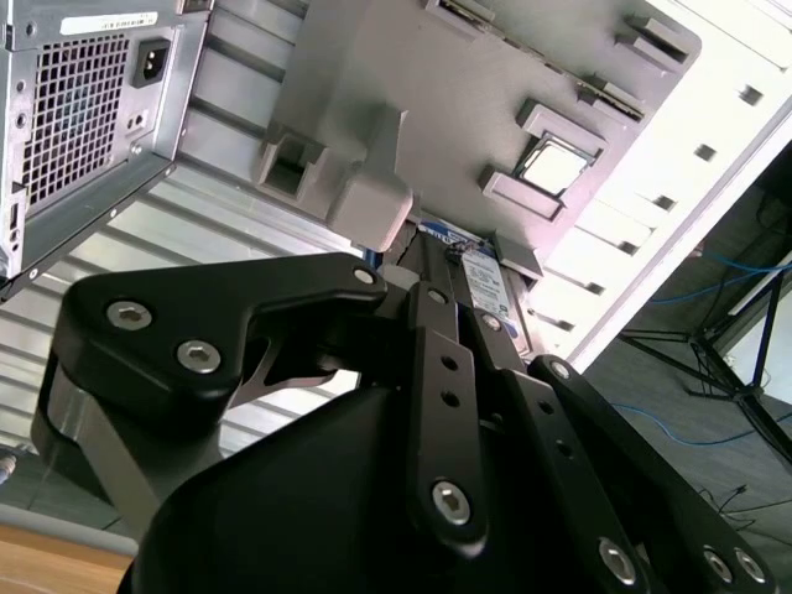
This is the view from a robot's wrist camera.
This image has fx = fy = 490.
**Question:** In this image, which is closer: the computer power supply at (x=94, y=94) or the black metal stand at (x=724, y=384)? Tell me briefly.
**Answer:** The computer power supply, I think.

